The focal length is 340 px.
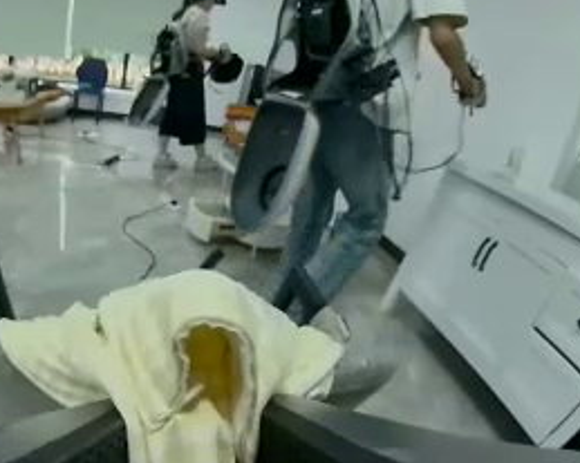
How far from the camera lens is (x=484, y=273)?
4.127 feet

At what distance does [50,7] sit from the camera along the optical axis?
9.815 feet

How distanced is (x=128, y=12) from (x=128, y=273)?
379.1 centimetres

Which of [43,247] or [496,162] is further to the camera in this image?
[496,162]

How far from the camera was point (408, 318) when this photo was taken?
5.610ft

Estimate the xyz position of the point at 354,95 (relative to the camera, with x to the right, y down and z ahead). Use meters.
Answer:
(0.188, -0.370, 0.923)

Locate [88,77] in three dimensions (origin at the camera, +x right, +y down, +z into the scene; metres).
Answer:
(-2.205, -1.821, 3.200)

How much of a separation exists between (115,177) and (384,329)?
194.6 centimetres

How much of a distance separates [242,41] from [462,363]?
13.579ft

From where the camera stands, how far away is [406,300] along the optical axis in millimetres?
1748

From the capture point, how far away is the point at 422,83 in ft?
7.008

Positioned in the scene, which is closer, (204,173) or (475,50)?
(475,50)

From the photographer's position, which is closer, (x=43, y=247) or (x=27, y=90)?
(x=43, y=247)

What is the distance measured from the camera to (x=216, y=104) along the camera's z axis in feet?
14.407

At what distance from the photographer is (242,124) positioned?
348.0 centimetres

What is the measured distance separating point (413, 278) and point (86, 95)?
3799 millimetres

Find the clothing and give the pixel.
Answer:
(193, 365)

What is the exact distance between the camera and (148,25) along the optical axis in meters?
3.581
